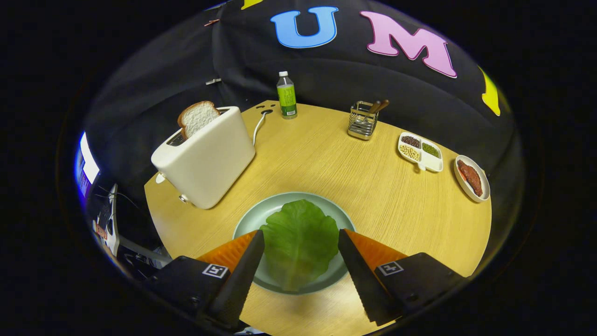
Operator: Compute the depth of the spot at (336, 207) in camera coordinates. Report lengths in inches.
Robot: 9.7
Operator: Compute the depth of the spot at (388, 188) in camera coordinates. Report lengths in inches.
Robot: 11.5
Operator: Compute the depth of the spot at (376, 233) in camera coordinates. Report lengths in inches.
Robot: 9.0
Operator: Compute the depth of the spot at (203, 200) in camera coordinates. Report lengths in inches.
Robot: 10.1
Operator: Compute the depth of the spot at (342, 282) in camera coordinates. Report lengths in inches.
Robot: 6.8
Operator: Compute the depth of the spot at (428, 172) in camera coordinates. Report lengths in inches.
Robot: 12.0
